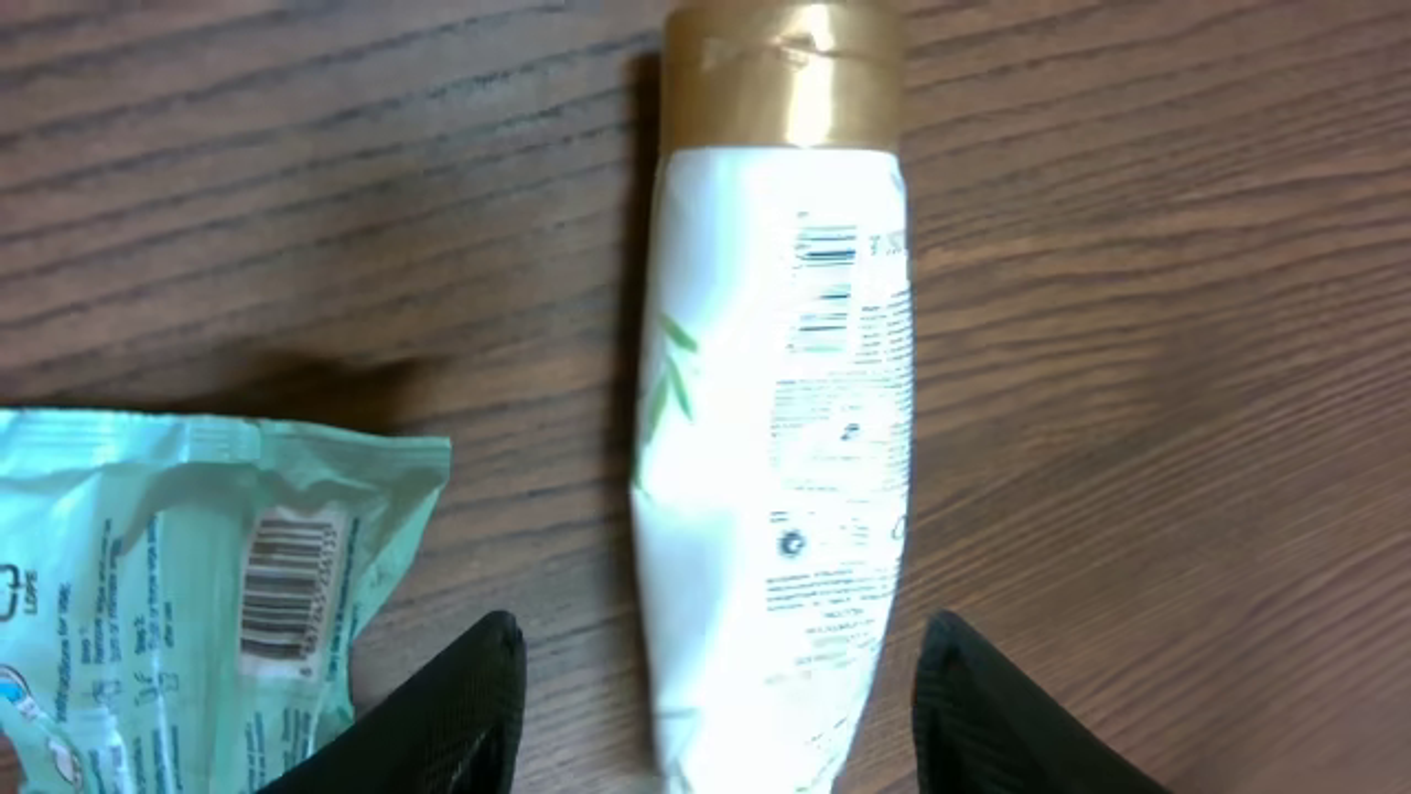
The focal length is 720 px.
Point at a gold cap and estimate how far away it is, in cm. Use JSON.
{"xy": [785, 65], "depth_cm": 12.5}
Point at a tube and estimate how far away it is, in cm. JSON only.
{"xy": [770, 398], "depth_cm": 14.3}
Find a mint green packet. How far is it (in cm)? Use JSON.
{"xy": [199, 576], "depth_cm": 12.4}
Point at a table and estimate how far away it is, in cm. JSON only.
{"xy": [1147, 331], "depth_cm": 22.8}
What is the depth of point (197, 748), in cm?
12.7
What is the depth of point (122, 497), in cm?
12.4
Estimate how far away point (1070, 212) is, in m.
0.207
